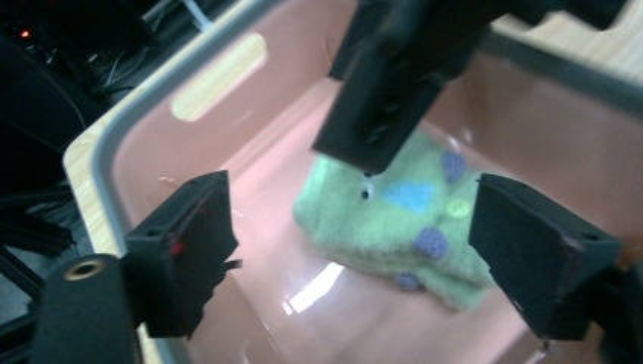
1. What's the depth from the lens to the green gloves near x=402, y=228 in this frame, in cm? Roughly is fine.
16 centimeters
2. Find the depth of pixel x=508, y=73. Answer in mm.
150 millimeters
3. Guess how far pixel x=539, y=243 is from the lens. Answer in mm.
73 millimeters
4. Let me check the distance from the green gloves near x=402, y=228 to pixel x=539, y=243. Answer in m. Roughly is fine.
0.09 meters
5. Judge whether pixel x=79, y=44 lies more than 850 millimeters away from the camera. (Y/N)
Y
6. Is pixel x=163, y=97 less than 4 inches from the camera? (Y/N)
N
